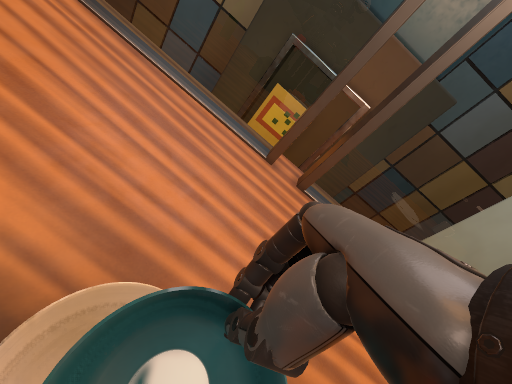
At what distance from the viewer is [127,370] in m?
0.149

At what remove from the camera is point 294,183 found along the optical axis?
722 mm

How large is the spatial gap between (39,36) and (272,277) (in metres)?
0.632

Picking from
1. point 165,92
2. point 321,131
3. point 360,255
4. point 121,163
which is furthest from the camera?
point 321,131

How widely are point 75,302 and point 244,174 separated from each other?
16.80 inches

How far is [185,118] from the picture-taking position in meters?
0.580

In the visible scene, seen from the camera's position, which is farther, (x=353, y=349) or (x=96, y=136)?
(x=353, y=349)

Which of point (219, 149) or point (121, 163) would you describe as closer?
point (121, 163)

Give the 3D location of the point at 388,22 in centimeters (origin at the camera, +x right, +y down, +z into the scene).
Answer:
(26.9, -34.4, 47.0)

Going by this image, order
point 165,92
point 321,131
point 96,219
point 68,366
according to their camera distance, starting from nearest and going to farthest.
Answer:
1. point 68,366
2. point 96,219
3. point 165,92
4. point 321,131

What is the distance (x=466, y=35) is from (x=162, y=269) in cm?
68.7

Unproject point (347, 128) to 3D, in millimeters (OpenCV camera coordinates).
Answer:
(681, -472, 1723)

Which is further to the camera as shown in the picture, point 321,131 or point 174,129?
point 321,131

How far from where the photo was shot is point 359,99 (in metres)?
1.609

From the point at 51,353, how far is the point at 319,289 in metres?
0.253

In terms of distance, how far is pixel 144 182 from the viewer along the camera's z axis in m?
0.387

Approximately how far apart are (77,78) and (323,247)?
0.559 metres

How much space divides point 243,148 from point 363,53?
0.360 m

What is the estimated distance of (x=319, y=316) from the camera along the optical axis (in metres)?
0.078

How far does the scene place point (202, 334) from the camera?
0.564ft

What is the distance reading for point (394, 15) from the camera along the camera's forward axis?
18.22 inches

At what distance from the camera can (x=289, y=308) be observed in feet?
0.279

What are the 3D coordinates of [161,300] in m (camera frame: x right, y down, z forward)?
(-0.058, 0.067, 0.143)
